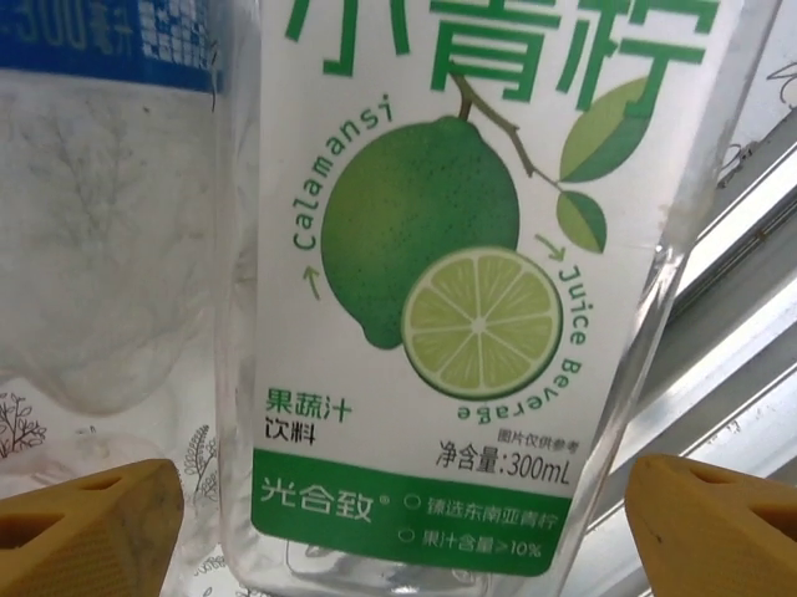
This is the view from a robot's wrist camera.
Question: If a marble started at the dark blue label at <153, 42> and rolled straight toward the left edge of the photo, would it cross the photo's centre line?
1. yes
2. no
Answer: 2. no

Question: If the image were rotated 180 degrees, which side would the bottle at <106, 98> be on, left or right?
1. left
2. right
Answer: 2. right

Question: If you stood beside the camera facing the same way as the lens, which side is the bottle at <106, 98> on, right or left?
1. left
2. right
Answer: 1. left

